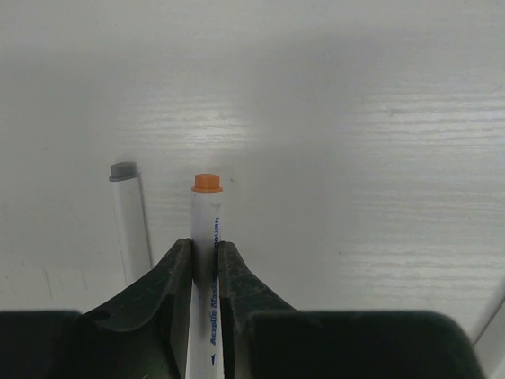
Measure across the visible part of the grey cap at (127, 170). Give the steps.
Physical size ≈ 1.2 cm
Edges: (111, 172), (137, 170)
Apparent size = √((137 - 111)² + (172 - 170)²) = 26 px
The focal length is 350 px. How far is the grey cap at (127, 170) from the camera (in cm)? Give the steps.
Depth = focal length × physical size / apparent size = 350 × 1.2 / 26 = 16.2 cm
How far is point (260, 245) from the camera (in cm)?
16.4
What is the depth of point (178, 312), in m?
0.097
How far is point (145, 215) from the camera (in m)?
0.168
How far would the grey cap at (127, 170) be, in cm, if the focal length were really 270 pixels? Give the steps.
Depth = focal length × physical size / apparent size = 270 × 1.2 / 26 = 12.5 cm
